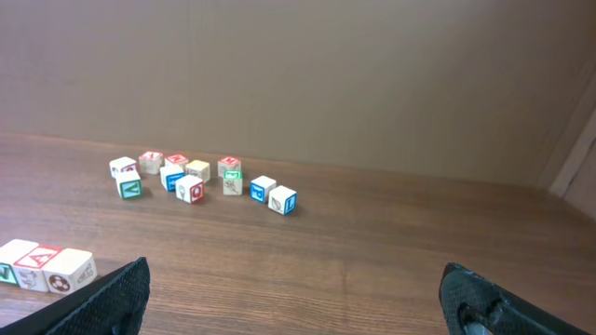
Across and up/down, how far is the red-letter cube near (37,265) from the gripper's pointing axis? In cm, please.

25.0 to the left / 13.6 down

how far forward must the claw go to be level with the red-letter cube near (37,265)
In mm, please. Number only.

150

